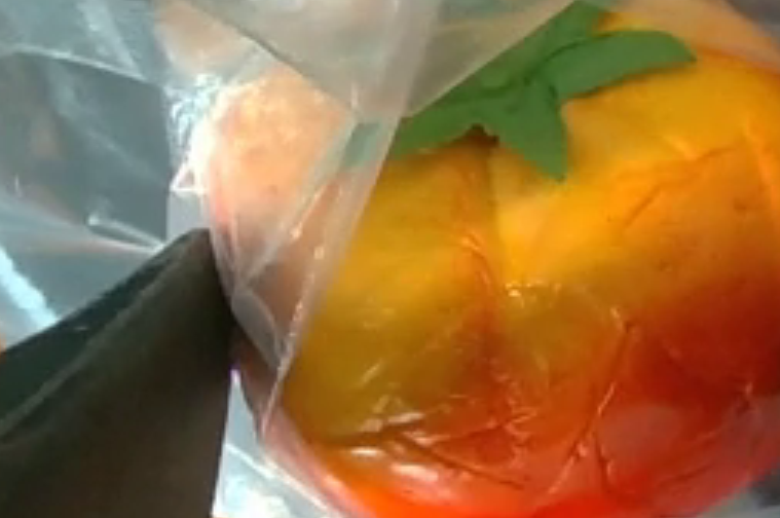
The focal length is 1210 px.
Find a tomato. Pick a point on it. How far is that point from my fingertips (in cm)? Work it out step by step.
Where the fingertips would meet: at (542, 260), depth ≈ 14.9 cm
Tomato: at (544, 362), depth ≈ 11.9 cm
Ahead = object depth − fingertip depth = 11.9 − 14.9 = -3.0 cm
Right of the fingertips ≈ 0.1 cm
Down from the fingertips ≈ 0.6 cm
Total distance = √(ahead² + right² + down²) = √((-3.0)² + 0.1² + 0.6²) = 3.1 cm
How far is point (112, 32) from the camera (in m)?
0.211
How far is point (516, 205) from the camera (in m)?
0.122
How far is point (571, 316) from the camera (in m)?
0.119
